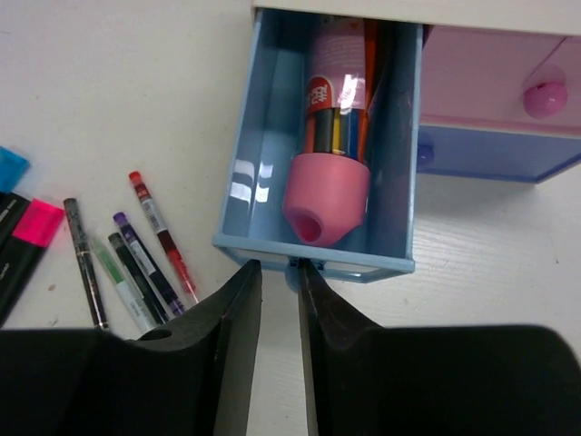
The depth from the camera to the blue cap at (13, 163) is two hundred eighty-seven millimetres.
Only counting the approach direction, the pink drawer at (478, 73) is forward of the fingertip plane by ninety-one millimetres.
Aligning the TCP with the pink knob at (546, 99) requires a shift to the right.
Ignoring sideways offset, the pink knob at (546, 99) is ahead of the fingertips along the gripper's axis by eighty-five millimetres.
